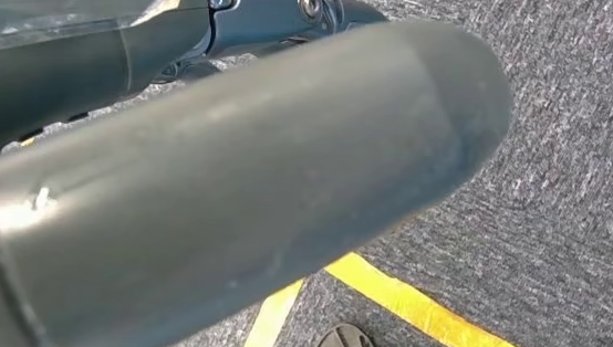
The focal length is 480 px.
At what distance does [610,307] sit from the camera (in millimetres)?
515

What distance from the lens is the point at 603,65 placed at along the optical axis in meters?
0.538

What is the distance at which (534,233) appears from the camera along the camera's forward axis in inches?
21.68

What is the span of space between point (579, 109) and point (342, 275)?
1.123 ft

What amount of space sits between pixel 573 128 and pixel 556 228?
4.44 inches

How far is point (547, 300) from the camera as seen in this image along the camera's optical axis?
1.768 ft

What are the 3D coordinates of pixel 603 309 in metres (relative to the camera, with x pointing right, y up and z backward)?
(0.314, -0.145, -0.517)

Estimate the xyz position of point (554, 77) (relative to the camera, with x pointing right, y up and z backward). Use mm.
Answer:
(283, 109, -558)

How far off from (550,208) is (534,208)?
16 mm

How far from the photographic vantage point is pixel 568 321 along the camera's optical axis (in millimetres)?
529

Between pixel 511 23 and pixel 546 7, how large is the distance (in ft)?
0.129

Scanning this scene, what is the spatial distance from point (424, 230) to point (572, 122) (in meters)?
0.206

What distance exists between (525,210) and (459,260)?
94 millimetres

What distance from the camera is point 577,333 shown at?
0.524m

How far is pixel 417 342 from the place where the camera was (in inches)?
23.27

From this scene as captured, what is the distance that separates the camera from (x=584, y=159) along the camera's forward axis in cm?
53.8

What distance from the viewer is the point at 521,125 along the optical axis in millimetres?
568

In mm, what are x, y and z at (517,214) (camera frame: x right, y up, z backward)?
(242, -48, -560)
